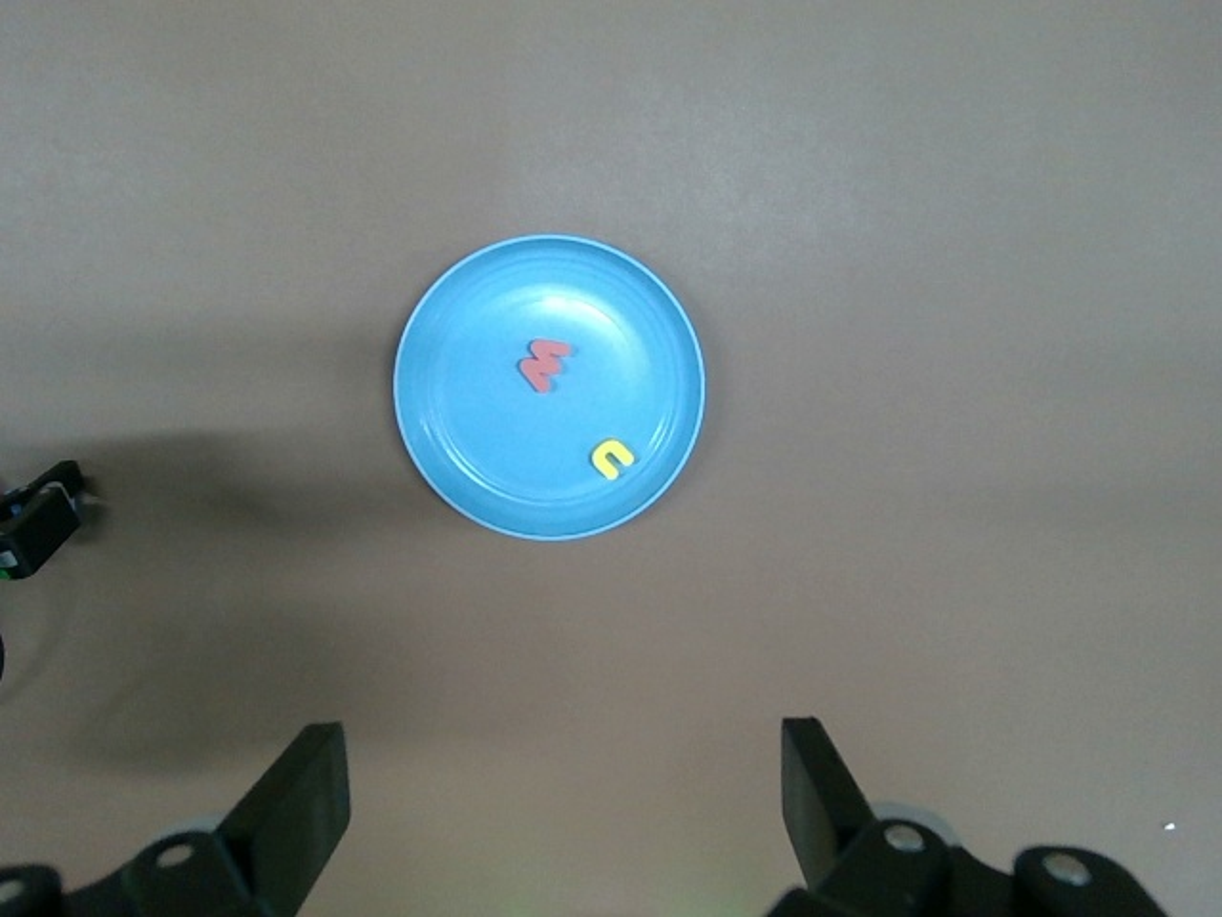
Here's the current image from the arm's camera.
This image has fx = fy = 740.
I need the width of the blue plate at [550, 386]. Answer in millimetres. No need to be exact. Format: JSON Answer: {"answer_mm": 196}
